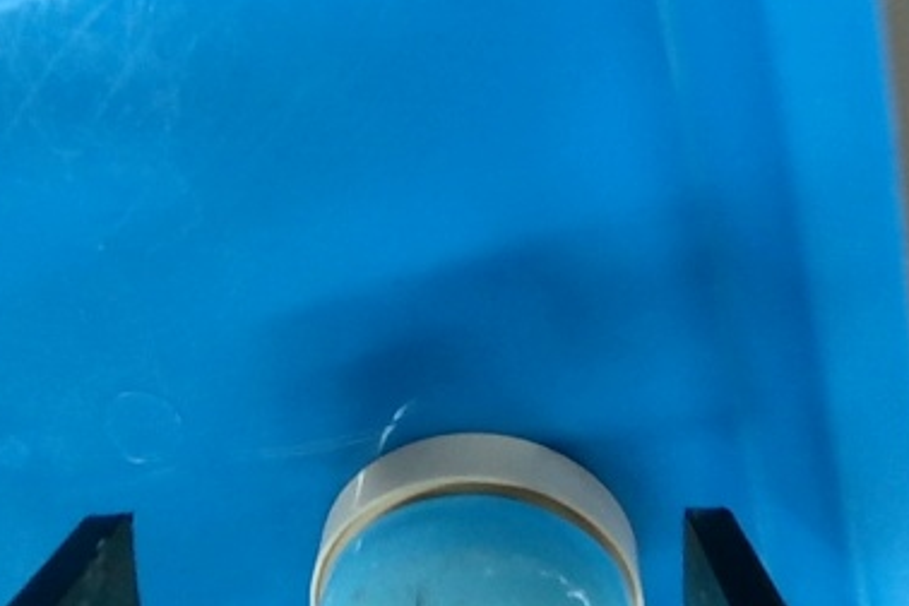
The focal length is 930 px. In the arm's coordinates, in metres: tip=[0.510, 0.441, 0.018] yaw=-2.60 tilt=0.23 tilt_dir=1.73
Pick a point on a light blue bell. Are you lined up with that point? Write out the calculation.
Light blue bell: at (474, 595)
Where the gripper would land: (408, 527)
Offset right in the image ≈ 0.013 m
Offset up in the image ≈ -0.004 m
Image right, in the arm's axes = (cos(yaw), sin(yaw)) = (cos(-2.60), sin(-2.60)) = (-0.857, -0.516)
Image up, in the arm's axes = (-sin(yaw), cos(yaw)) = (0.516, -0.857)
Move = offset right · image right + offset up · image up = 0.013 · (-0.857, -0.516) + (-0.004) · (0.516, -0.857) = (-0.013, -0.003) m
Goal = tip + move = (0.510, 0.441) + (-0.013, -0.003) = (0.497, 0.438) m
Distance to move = √((-0.013)² + (-0.003)²) = 0.013 m
Lined up (within 0.02 m)? 0.013 < 0.02, so yes
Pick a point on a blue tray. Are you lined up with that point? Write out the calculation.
Blue tray: at (792, 90)
Where the gripper would land: (408, 527)
Offset right in the image ≈ 0.057 m
Offset up in the image ≈ 0.080 m
Image right, in the arm's axes = (cos(yaw), sin(yaw)) = (cos(-2.60), sin(-2.60)) = (-0.857, -0.516)
Image up, in the arm's axes = (-sin(yaw), cos(yaw)) = (0.516, -0.857)
Move = offset right · image right + offset up · image up = 0.057 · (-0.857, -0.516) + 0.080 · (0.516, -0.857) = (-0.008, -0.098) m
Goal = tip + move = (0.510, 0.441) + (-0.008, -0.098) = (0.502, 0.343) m
Distance to move = √((-0.008)² + (-0.098)²) = 0.098 m
Lined up (within 0.02 m)? 0.098 ≥ 0.02, so no
